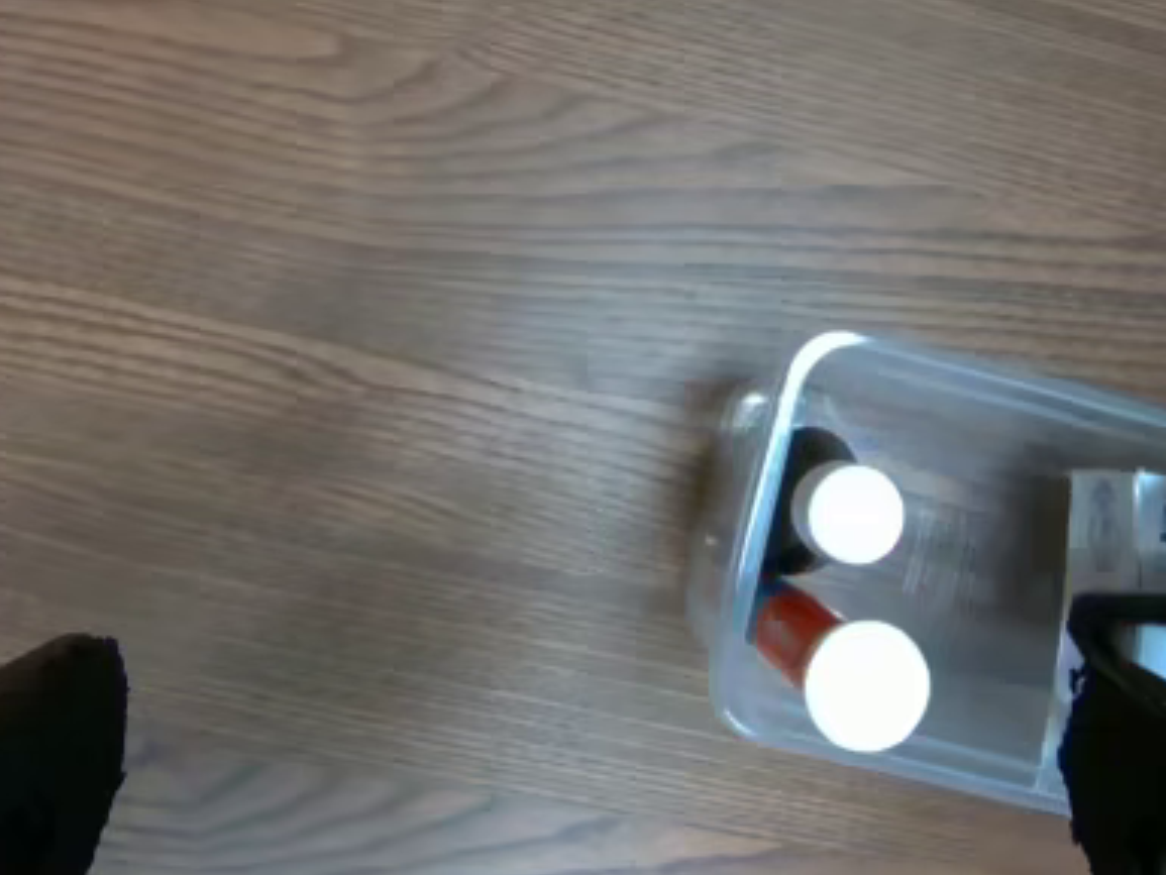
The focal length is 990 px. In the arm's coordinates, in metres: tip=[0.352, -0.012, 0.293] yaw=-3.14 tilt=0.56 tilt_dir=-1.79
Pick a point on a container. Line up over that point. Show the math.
Container: pixel (997, 610)
Where the gripper would land: (484, 493)
Offset right in the picture: about 0.217 m
Offset up in the picture: about -0.047 m
Picture right, in the arm's axes = (cos(yaw), sin(yaw)) = (cos(-3.14), sin(-3.14)) = (-1.000, -0.002)
Picture up, in the arm's axes = (-sin(yaw), cos(yaw)) = (0.002, -1.000)
Move = offset right * picture right + offset up * picture up = 0.217 * (-1.000, -0.002) + (-0.047) * (0.002, -1.000) = (-0.217, 0.047) m
Target = tip + move = (0.352, -0.012) + (-0.217, 0.047) = (0.135, 0.035) m
Distance to move = sqrt((-0.217)^2 + 0.047^2) = 0.222 m
Lined up before the move (within 0.02 m)? 0.222 >= 0.02, so no
